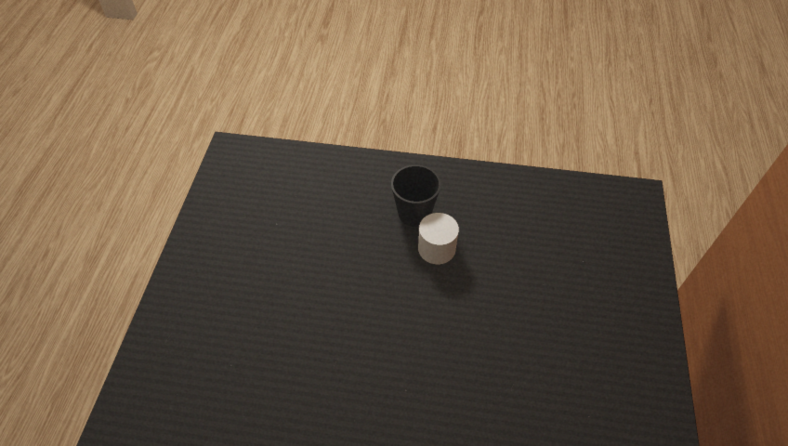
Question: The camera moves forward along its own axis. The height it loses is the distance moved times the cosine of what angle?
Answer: Roughly 36 degrees

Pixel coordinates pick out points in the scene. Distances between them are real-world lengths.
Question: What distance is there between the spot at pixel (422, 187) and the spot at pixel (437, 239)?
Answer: Roughly 114 mm

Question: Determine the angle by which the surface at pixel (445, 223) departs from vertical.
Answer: Roughly 90 degrees

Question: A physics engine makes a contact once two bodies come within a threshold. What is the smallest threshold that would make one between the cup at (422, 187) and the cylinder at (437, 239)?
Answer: Roughly 12 mm

